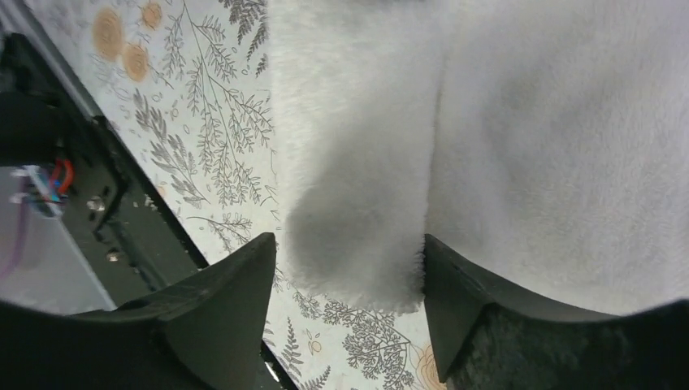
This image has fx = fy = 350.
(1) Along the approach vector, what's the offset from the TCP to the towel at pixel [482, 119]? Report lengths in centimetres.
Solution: Roughly 6.2 cm.
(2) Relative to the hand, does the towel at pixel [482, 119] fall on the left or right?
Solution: Right.
